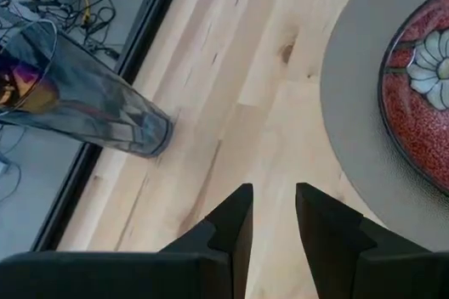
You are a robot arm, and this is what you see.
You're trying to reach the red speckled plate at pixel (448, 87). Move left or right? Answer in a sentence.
I'd say right.
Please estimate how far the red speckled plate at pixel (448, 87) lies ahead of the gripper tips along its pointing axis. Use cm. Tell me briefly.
13.1 cm forward.
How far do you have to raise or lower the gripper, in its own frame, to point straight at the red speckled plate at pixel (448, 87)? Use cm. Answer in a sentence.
Offset is 2.7 cm up.
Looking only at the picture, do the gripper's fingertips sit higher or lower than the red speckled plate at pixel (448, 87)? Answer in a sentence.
In the picture, the gripper's fingertips appear lower than the red speckled plate at pixel (448, 87).
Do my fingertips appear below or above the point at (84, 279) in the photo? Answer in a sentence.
The fingertips appear above the point at (84, 279) in the photo.
